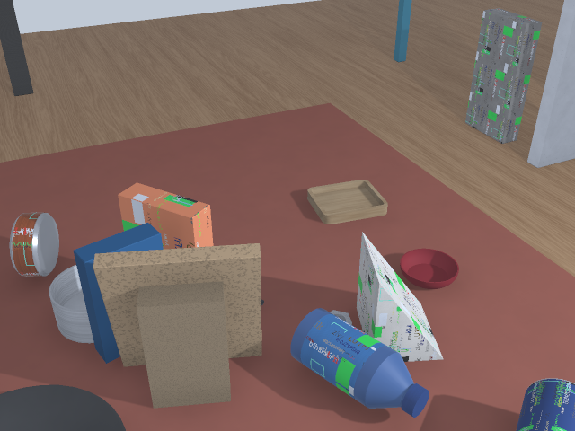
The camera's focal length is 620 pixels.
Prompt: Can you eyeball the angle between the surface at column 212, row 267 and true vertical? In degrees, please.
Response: 13 degrees.

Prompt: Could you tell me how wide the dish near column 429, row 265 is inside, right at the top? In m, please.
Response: 0.074 metres.

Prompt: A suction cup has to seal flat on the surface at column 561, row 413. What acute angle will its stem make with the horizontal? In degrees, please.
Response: 89 degrees.

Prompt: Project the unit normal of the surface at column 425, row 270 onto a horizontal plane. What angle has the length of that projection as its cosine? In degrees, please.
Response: 90 degrees.

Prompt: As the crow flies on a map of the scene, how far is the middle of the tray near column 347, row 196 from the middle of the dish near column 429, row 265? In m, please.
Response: 0.210 metres.

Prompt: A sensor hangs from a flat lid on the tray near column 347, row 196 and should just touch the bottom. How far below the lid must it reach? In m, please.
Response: 0.010 metres.

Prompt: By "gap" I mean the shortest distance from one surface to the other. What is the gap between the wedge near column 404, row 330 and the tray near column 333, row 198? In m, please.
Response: 0.195 metres.

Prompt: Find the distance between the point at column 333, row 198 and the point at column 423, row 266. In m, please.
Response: 0.210 metres.

